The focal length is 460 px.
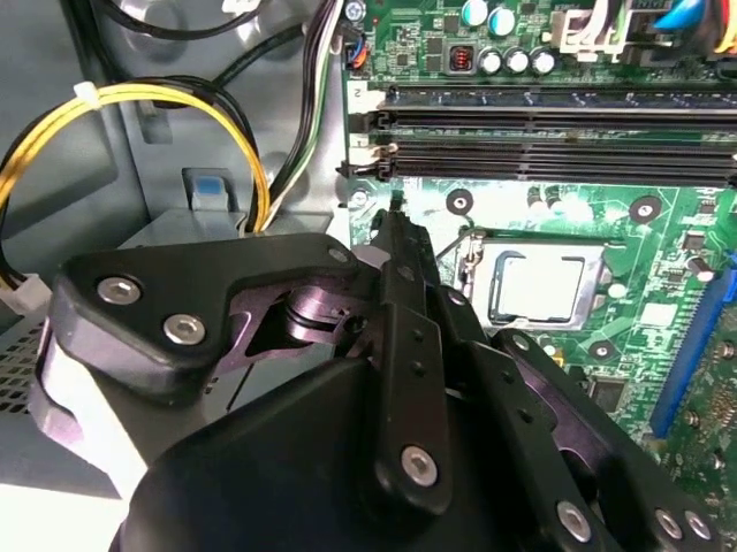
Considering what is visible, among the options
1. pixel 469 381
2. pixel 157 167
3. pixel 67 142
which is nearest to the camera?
pixel 469 381

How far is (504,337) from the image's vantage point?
12.0cm

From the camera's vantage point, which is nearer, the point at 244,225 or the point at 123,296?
the point at 123,296

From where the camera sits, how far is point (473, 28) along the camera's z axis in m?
0.160

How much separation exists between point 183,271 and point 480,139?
0.441ft

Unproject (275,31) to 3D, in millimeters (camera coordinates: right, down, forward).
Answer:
(-37, -98, 182)

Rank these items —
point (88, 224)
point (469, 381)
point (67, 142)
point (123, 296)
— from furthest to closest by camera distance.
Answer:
point (88, 224) → point (67, 142) → point (469, 381) → point (123, 296)

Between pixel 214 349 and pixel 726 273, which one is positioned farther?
pixel 726 273

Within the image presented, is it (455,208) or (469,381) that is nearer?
(469,381)

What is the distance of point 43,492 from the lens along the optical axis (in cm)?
9.6

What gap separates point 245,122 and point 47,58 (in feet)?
0.273

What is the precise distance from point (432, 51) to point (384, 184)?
56 millimetres

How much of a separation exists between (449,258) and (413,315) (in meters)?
0.115

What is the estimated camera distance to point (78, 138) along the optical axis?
18.7 centimetres

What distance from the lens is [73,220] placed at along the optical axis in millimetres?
191

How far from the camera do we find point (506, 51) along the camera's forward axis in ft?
0.523

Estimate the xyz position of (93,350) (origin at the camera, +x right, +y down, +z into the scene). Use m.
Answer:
(-0.040, 0.011, 0.066)

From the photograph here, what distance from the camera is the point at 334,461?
0.066 metres

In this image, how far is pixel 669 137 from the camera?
0.169m

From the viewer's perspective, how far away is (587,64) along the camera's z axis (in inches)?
6.33

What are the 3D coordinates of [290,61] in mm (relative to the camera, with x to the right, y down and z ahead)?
(-32, -88, 187)

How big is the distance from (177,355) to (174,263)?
0.023 m

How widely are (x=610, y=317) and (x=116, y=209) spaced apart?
0.241 meters
